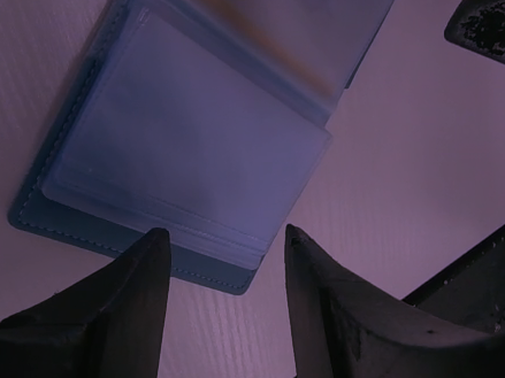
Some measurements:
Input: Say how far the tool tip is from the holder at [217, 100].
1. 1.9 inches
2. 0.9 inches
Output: 1
